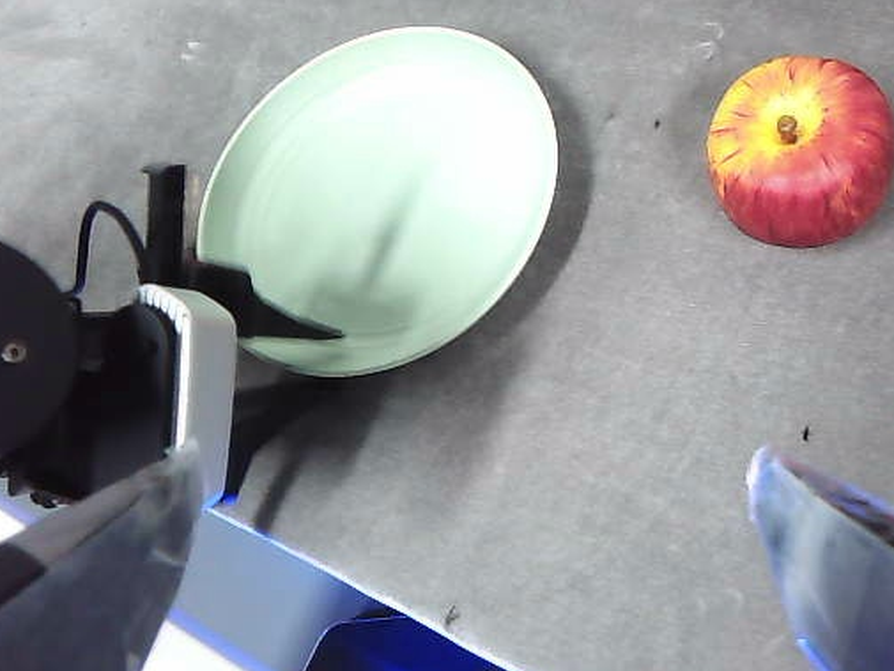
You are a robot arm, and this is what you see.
(1) If the gripper were to line up with the green plate at <416, 163>, would it shift left or right?
Solution: left
(2) Report the distance the green plate at <416, 163> lies ahead of the fingertips along the gripper's heading. Answer in cm.
Solution: 31.7
